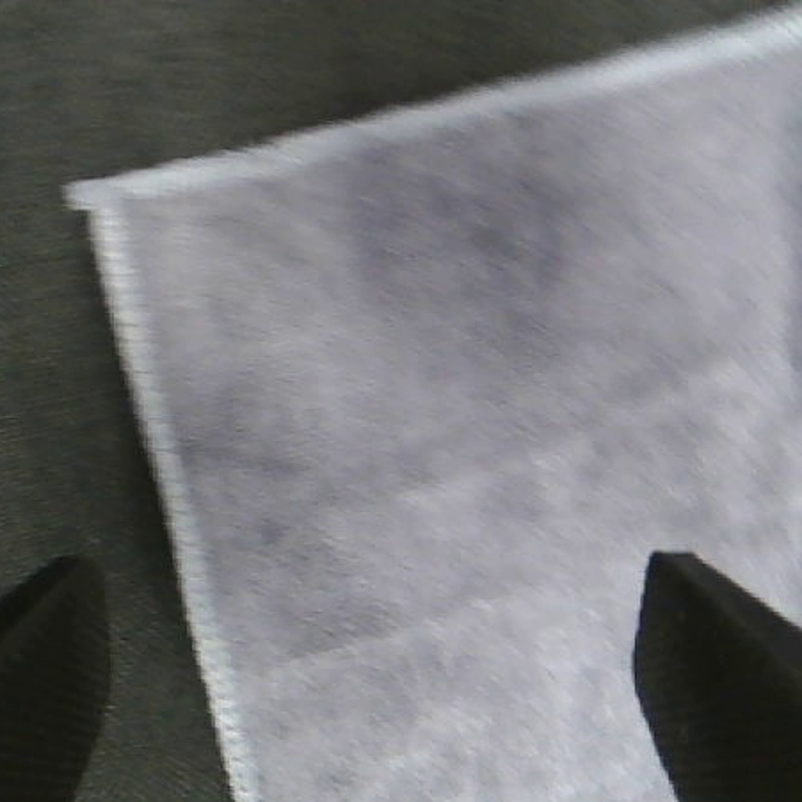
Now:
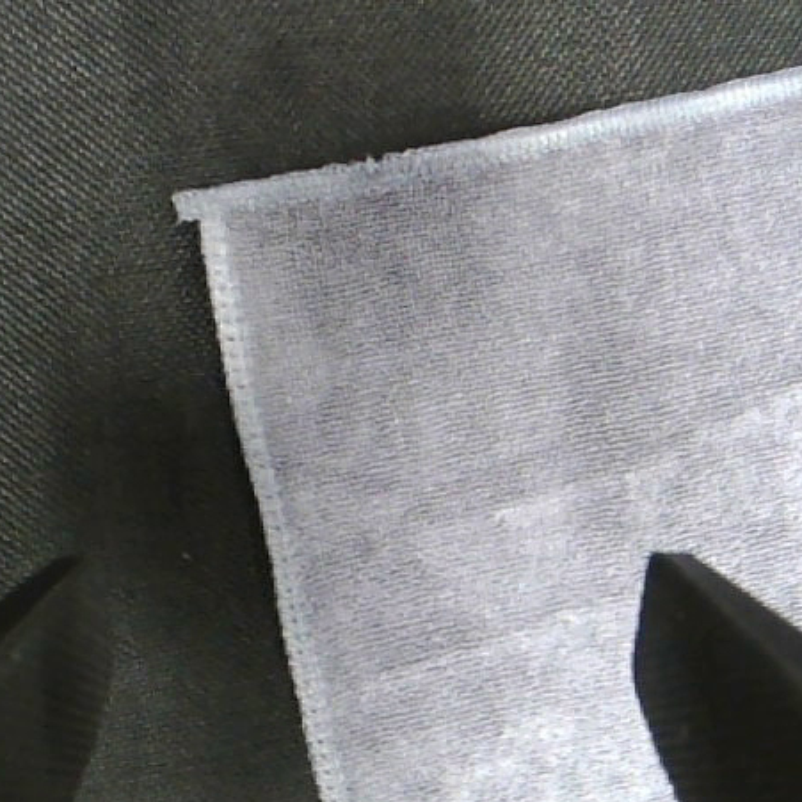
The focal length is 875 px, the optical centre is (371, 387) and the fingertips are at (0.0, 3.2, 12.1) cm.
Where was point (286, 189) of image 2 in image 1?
[181, 176]
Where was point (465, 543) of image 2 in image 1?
[375, 529]
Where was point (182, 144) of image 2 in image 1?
[76, 137]
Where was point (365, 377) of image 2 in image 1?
[268, 363]
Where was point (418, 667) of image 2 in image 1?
[330, 655]
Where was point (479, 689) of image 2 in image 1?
[392, 678]
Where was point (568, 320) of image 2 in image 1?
[471, 303]
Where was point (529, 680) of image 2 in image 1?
[443, 670]
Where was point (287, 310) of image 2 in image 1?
[186, 296]
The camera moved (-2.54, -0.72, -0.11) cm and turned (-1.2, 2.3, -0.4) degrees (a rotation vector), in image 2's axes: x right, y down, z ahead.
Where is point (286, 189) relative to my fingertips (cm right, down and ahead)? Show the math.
Match in image 1: (181, 176)
Lens distortion: small
Without the rotation = (181, 176) rotated by (1.2, -2.3, 0.4) degrees = (144, 153)
Parallax in x = 144 − 286 = -142 px
Pixels from centre = 144 − 371 = -227 px
Depth = (focal length × move right − pixels from centre × move ahead) / parallax = (875 × (-2.54) − (-227) × (-0.11)) / (-142) = (-2222.5 − 24.97) / (-142) = -2247.47 / (-142) = 15.8 cm
Right of the camera = (x − centre x) × depth / focal length = (286 − 371) × 15.8 / 875 = -1.5 cm
Down from the camera = (y − centre y) × depth / focal length = (189 − 387) × 15.8 / 875 = -3.6 cm
From the fingertips = (right, down, depth) − fingertips = (-1.5, -3.6, 15.8) − (0.0, 3.2, 12.1) = (-1.5, -6.8, 3.7) cm
If I closed now, would that point be between the fingertips? no
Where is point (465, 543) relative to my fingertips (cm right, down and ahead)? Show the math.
Match in image 1: (375, 529)
Lens distortion: small
Without the rotation = (375, 529) rotated by (1.2, -2.3, 0.4) degrees = (339, 510)
Parallax in x = 339 − 465 = -126 px
Pixels from centre = 339 − 371 = -32 px
Depth = (focal length × move right − pixels from centre × move ahead) / parallax = (875 × (-2.54) − (-32) × (-0.11)) / (-126) = (-2222.5 − 3.52) / (-126) = -2226.02 / (-126) = 17.7 cm
Right of the camera = (x − centre x) × depth / focal length = (465 − 371) × 17.7 / 875 = 1.9 cm
Down from the camera = (y − centre y) × depth / focal length = (543 − 387) × 17.7 / 875 = 3.2 cm
From the fingertips = (right, down, depth) − fingertips = (1.9, 3.2, 17.7) − (0.0, 3.2, 12.1) = (1.9, 0.0, 5.6) cm
If I closed now, would that point be between the fingertips? no
